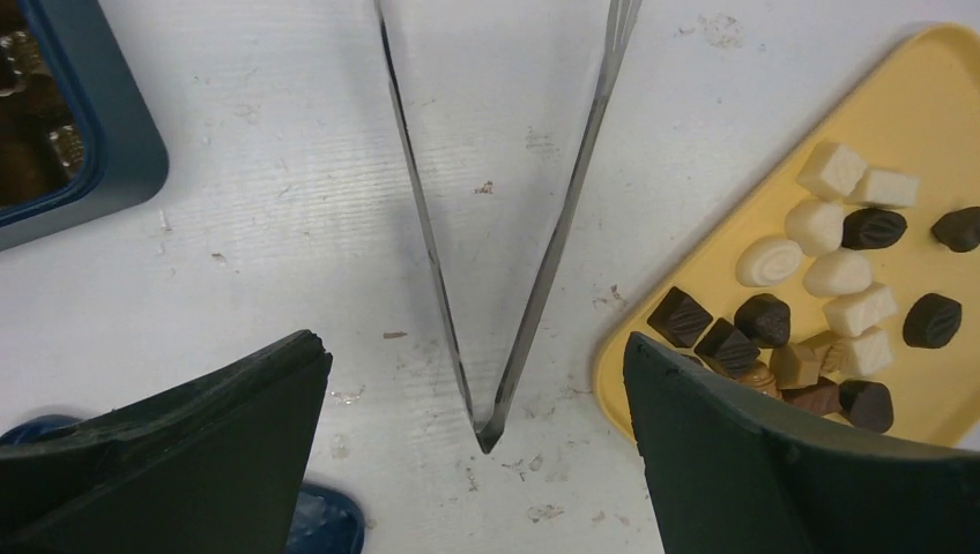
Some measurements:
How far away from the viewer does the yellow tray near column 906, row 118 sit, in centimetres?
I'd say 29.5 cm.
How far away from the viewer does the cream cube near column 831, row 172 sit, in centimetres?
I'd say 27.8 cm.
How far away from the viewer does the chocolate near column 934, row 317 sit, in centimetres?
I'd say 30.3 cm.
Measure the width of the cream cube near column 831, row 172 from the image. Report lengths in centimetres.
My estimate is 2.9 cm.
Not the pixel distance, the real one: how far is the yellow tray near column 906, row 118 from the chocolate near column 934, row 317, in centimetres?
I get 12.3 cm.
